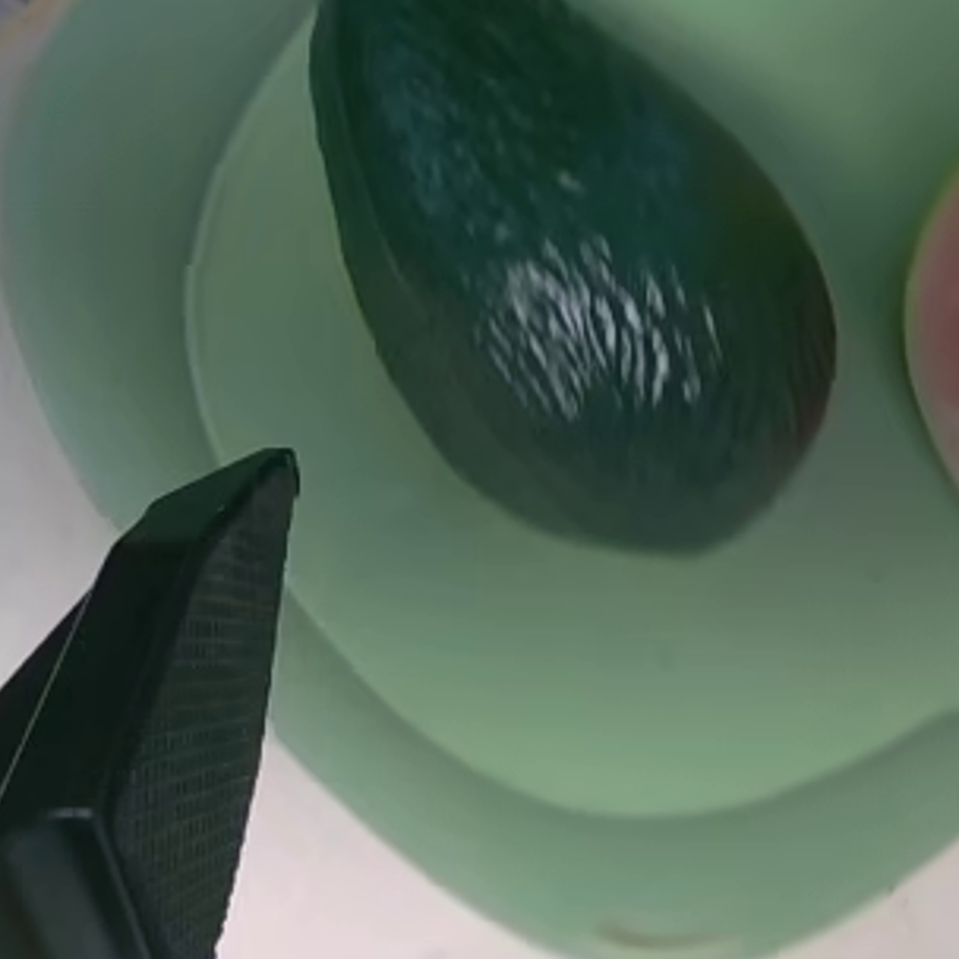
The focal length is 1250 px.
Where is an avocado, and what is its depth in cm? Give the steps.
Position in the image: (559, 228)
Endpoints: (312, 41), (784, 482)
Span in the image = √((784 - 312)² + (482 - 41)²) = 646 px
Physical span ≈ 8.7 cm
Distance = focal length × physical span / span in the image = 1250 × 8.7 / 646 = 16.8 cm
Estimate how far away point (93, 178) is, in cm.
17.4
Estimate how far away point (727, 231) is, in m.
0.163
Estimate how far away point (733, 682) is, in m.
0.221
